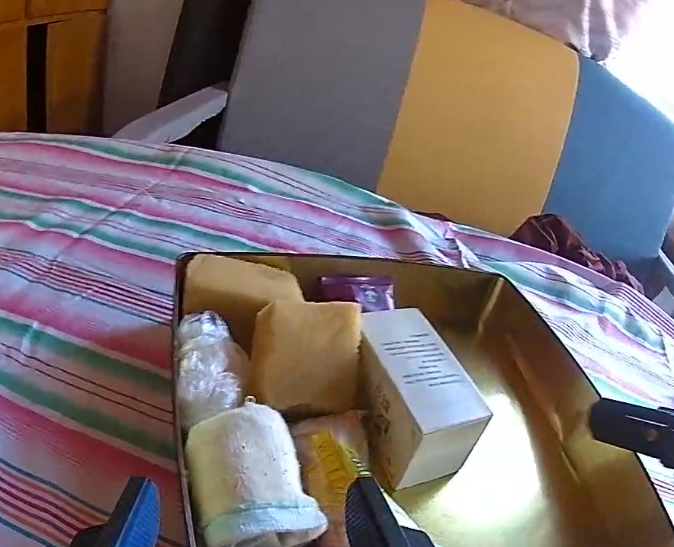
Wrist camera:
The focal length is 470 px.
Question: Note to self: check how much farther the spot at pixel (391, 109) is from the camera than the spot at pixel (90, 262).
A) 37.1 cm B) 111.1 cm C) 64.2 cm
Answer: C) 64.2 cm

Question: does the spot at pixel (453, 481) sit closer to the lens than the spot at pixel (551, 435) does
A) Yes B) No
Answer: A) Yes

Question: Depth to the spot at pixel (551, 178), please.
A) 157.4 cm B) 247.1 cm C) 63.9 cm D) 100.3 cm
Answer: D) 100.3 cm

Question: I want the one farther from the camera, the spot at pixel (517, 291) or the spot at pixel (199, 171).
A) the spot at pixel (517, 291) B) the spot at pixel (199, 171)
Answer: B) the spot at pixel (199, 171)

